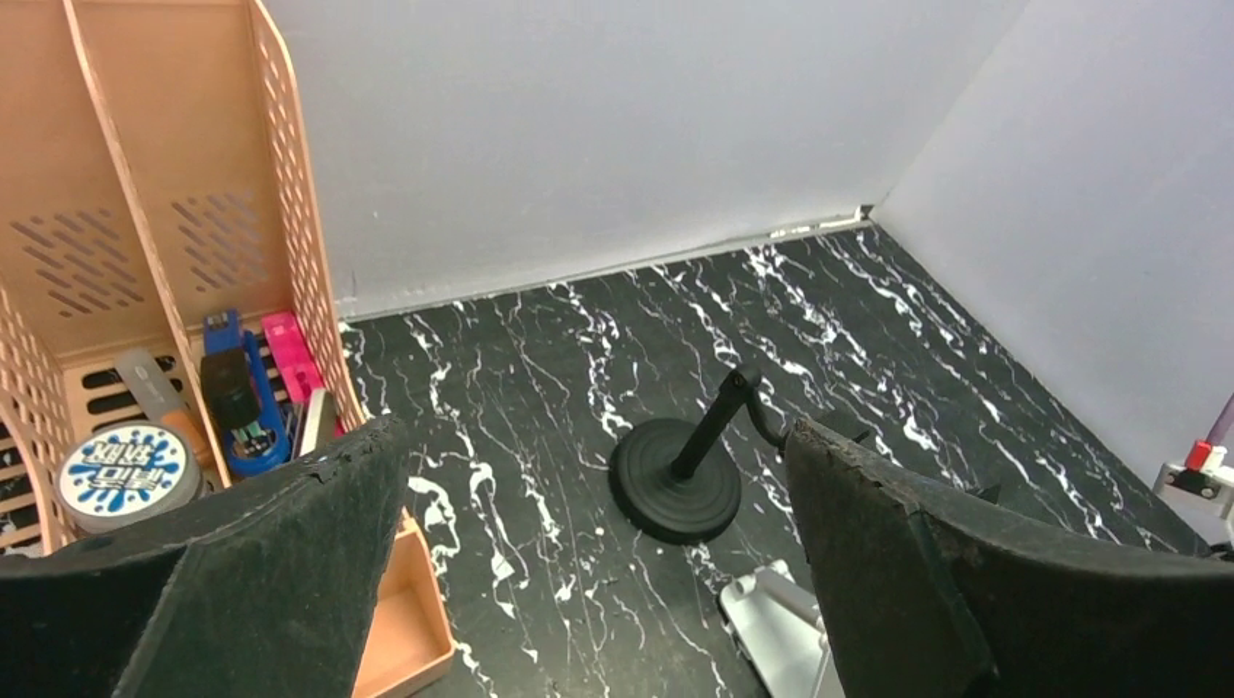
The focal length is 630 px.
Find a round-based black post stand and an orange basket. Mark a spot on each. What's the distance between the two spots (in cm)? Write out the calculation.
Round-based black post stand: pixel (674, 479), depth ≈ 51.4 cm
Orange basket: pixel (165, 175), depth ≈ 38.7 cm
Difference in the image plane ≈ 39.4 cm
Depth difference = 51.4 - 38.7 = 12.7 cm
Straight-line distance = √(difference in the image plane² + depth difference²) = √(39.4² + 12.7²) = 41.4 cm
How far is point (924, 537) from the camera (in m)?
0.086
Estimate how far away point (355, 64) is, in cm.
41.9
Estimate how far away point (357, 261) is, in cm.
53.6
